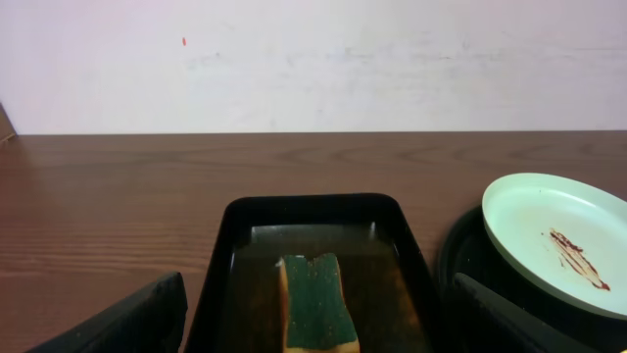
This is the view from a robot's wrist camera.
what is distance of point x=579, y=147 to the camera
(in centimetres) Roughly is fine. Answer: 55 cm
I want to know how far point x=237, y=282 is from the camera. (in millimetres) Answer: 299 mm
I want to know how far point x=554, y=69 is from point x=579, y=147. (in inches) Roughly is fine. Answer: 6 in
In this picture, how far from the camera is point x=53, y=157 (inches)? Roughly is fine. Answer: 21 in
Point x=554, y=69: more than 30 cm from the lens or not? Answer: yep
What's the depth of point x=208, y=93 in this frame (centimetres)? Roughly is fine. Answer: 56 cm
